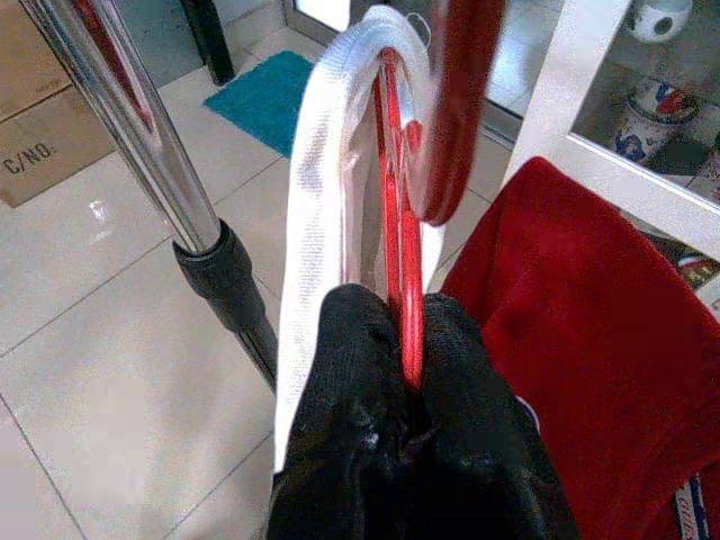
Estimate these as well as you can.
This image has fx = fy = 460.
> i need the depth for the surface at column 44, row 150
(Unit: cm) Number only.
115.1
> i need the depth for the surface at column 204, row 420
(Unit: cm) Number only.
87.8
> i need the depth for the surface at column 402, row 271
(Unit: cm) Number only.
8.4
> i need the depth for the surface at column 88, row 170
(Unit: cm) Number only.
120.9
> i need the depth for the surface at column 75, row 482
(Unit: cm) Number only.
83.4
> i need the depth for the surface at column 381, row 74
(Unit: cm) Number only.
13.7
